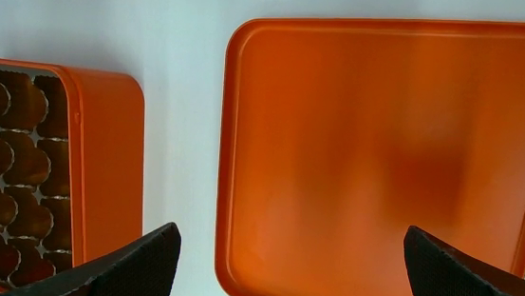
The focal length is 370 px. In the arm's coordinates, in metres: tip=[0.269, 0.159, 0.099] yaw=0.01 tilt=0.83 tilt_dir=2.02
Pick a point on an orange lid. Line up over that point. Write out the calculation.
Orange lid: pixel (390, 152)
Going straight down, the gripper lands at: (351, 201)
Error right in the picture ≈ 0.022 m
Error up in the picture ≈ 0.030 m
Picture right, in the arm's axes = (cos(yaw), sin(yaw)) = (cos(0.01), sin(0.01)) = (1.000, 0.010)
Picture up, in the arm's axes = (-sin(yaw), cos(yaw)) = (-0.010, 1.000)
Move = error right × picture right + error up × picture up = 0.022 × (1.000, 0.010) + 0.030 × (-0.010, 1.000) = (0.022, 0.030) m
Goal = tip + move = (0.269, 0.159) + (0.022, 0.030) = (0.291, 0.189) m
Length of the move = √(0.022² + 0.030²) = 0.037 m
Lined up to begin with (within 0.02 m)? 0.037 ≥ 0.02, so no
